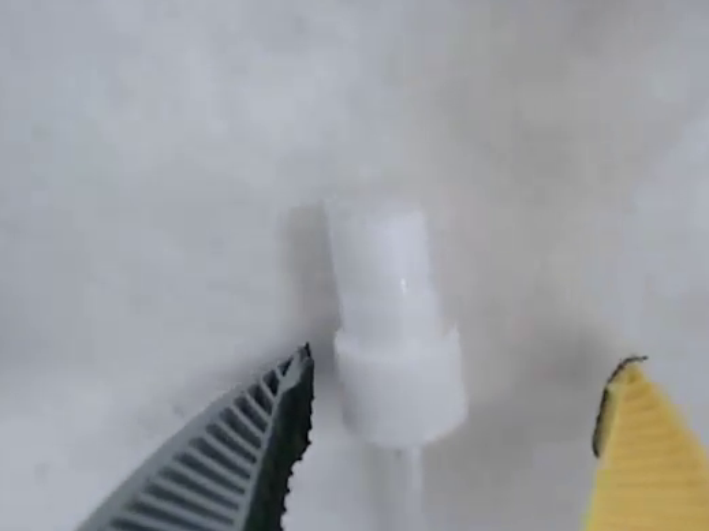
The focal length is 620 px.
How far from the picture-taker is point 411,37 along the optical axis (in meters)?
0.11

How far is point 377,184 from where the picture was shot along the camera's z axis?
0.381 feet

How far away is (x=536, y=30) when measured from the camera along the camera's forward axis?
0.11m

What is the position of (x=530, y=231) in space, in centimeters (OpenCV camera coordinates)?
(3.4, -0.7, 12.0)

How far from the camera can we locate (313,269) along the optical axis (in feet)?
0.40

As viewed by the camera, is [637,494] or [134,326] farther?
[134,326]

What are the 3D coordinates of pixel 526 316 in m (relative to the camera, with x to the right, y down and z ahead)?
(0.035, 0.010, 0.125)

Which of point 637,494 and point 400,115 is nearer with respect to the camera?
point 637,494

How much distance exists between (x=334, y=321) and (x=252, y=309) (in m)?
0.02

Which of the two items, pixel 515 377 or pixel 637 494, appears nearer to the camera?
pixel 637 494

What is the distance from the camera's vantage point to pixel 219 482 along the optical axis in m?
0.09

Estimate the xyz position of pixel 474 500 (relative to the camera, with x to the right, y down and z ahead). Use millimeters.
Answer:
(27, 52, 137)

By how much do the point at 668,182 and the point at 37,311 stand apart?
4.90 inches

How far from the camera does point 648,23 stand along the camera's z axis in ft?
0.36

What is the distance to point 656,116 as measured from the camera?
0.12 m

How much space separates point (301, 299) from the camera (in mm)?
122

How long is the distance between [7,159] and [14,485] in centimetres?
6.8

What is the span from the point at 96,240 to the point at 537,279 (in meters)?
0.09

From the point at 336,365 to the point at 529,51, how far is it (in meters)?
0.07

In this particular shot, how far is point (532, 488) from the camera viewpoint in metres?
0.14

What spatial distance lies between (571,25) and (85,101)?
0.09m
